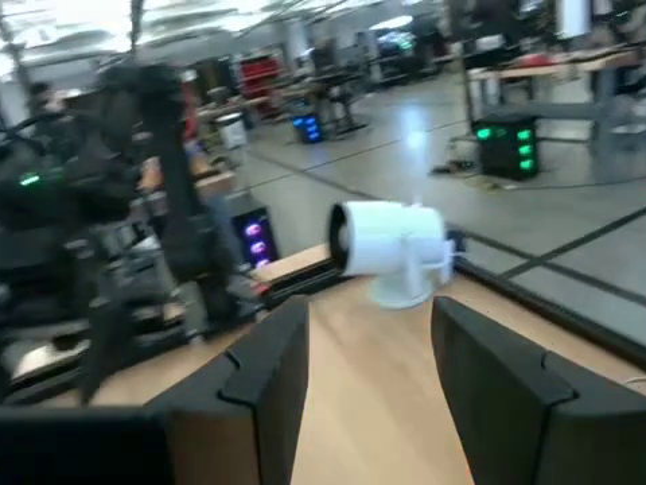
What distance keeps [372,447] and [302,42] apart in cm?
576.4

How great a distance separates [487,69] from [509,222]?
61.55 inches

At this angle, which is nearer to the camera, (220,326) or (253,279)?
(220,326)

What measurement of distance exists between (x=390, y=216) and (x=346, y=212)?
6.2 cm

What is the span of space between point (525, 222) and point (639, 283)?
0.865 m

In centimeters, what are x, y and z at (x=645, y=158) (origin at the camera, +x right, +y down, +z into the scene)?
(242.1, -63.2, 319.6)

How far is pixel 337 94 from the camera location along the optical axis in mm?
5926

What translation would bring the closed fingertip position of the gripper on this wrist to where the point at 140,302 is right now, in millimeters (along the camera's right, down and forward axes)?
(-181, 37, 298)

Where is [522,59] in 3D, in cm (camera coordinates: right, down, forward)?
(157.3, -143.5, 337.5)

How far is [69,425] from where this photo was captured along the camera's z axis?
35 millimetres

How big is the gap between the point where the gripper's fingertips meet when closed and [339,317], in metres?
0.557

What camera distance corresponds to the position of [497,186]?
10.993ft

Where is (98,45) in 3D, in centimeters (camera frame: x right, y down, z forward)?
(-237.9, -209.7, 467.1)

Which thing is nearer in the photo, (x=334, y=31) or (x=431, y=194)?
(x=431, y=194)

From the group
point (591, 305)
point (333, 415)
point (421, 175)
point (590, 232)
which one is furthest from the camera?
point (421, 175)

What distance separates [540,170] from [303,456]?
11.646 feet

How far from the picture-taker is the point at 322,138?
6111 millimetres

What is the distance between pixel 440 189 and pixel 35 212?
11.242 ft

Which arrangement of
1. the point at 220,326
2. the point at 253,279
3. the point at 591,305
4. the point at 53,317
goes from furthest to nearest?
the point at 591,305
the point at 253,279
the point at 220,326
the point at 53,317

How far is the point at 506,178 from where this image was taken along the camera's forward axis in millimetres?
3465

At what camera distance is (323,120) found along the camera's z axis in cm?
599.7

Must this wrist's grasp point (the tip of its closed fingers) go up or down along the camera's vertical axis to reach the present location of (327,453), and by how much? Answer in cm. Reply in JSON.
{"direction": "down", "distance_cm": 19.3}

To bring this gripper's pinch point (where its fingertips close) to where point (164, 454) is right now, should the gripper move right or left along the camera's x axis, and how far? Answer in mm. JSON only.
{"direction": "left", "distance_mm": 26}

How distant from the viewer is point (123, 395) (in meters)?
0.608

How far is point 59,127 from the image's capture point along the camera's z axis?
16.01 inches

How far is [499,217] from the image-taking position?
2830 mm

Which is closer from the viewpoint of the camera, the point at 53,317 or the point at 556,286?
the point at 53,317
